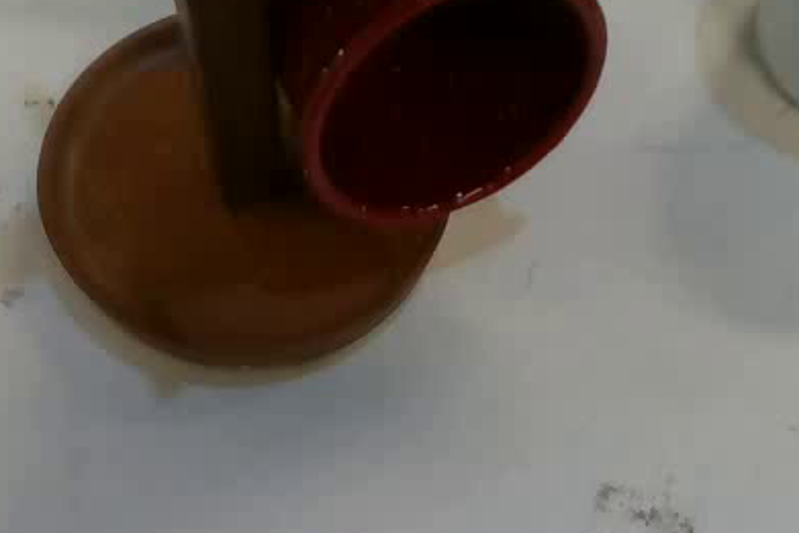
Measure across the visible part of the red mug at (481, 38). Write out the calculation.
True size ~ 9.9 cm
Edge pixels: (274, 55), (606, 28)
Apparent size = sqrt((606 - 274)**2 + (55 - 28)**2) = 333 px
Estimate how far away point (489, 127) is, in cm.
41.6
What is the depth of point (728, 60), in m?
0.481
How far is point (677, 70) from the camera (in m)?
0.480
